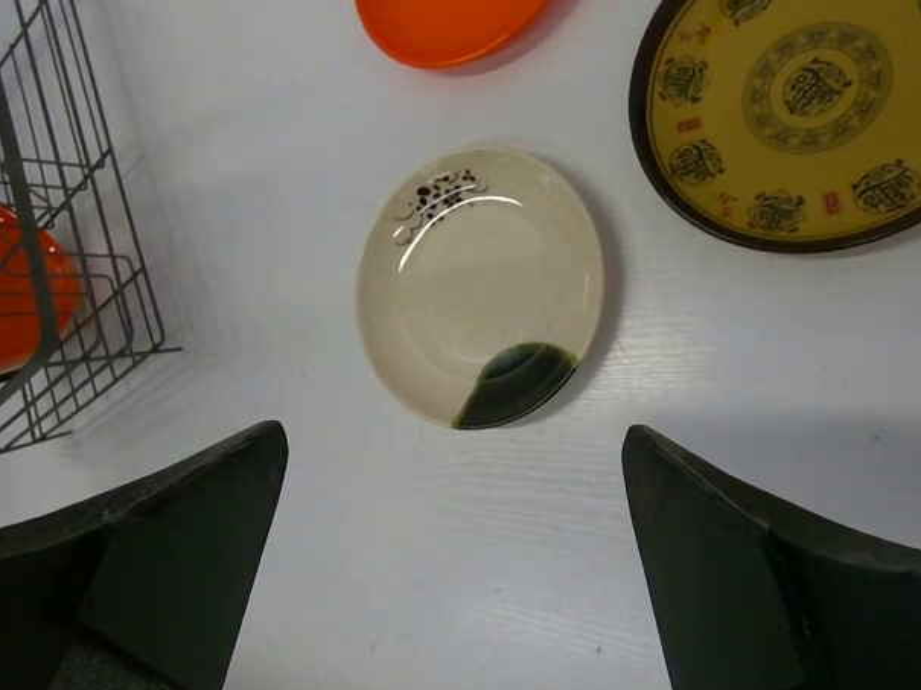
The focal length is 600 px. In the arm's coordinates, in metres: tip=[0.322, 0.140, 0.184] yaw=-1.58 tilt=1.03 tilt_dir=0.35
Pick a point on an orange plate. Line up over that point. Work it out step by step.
Orange plate: at (428, 34)
Going straight down, the gripper lands at: (639, 419)
Error right in the image ≈ -0.115 m
Error up in the image ≈ 0.223 m
Image right, in the arm's axes = (cos(yaw), sin(yaw)) = (cos(-1.58), sin(-1.58)) = (-0.009, -1.000)
Image up, in the arm's axes = (-sin(yaw), cos(yaw)) = (1.000, -0.009)
Move = error right · image right + error up · image up = -0.115 · (-0.009, -1.000) + 0.223 · (1.000, -0.009) = (0.224, 0.113) m
Target = tip + move = (0.322, 0.140) + (0.224, 0.113) = (0.546, 0.253) m
Distance to move = √(0.224² + 0.113²) = 0.251 m
Lined up before the move (within 0.02 m)? 0.251 ≥ 0.02, so no
